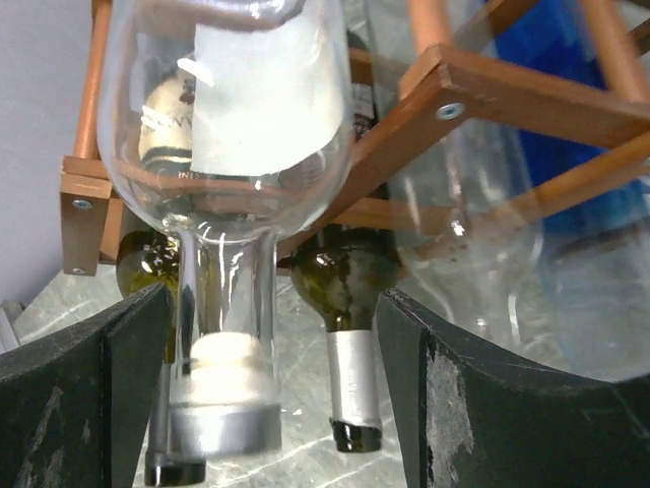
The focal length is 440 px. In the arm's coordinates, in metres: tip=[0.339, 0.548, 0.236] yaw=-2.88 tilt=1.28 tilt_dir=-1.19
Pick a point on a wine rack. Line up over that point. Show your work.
Wine rack: pixel (458, 86)
Going straight down, the gripper lands at: (274, 297)
Gap right in the image ≈ 0.067 m
Gap up in the image ≈ 0.058 m
Image right, in the arm's axes = (cos(yaw), sin(yaw)) = (cos(-2.88), sin(-2.88)) = (-0.966, -0.259)
Image up, in the arm's axes = (-sin(yaw), cos(yaw)) = (0.259, -0.966)
Move = gap right · image right + gap up · image up = 0.067 · (-0.966, -0.259) + 0.058 · (0.259, -0.966) = (-0.050, -0.073) m
Target = tip + move = (0.339, 0.548) + (-0.050, -0.073) = (0.289, 0.475) m
Distance to move = √((-0.050)² + (-0.073)²) = 0.088 m
Lined up before moving (within 0.02 m)? 0.088 ≥ 0.02, so no
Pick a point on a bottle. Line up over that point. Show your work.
Bottle: pixel (147, 258)
Going straight down, the gripper lands at: (274, 297)
Gap right in the image ≈ -0.100 m
Gap up in the image ≈ 0.044 m
Image right, in the arm's axes = (cos(yaw), sin(yaw)) = (cos(-2.88), sin(-2.88)) = (-0.966, -0.259)
Image up, in the arm's axes = (-sin(yaw), cos(yaw)) = (0.259, -0.966)
Move = gap right · image right + gap up · image up = -0.100 · (-0.966, -0.259) + 0.044 · (0.259, -0.966) = (0.108, -0.017) m
Target = tip + move = (0.339, 0.548) + (0.108, -0.017) = (0.447, 0.531) m
Distance to move = √(0.108² + (-0.017)²) = 0.109 m
Lined up before moving (within 0.02 m)? 0.109 ≥ 0.02, so no
